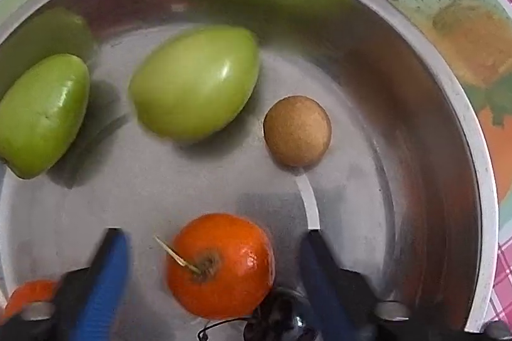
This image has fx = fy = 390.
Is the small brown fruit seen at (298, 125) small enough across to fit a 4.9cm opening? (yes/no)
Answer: yes
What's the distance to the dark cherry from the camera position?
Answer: about 11.8cm
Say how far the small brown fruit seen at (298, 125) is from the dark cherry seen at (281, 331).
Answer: about 7.2cm
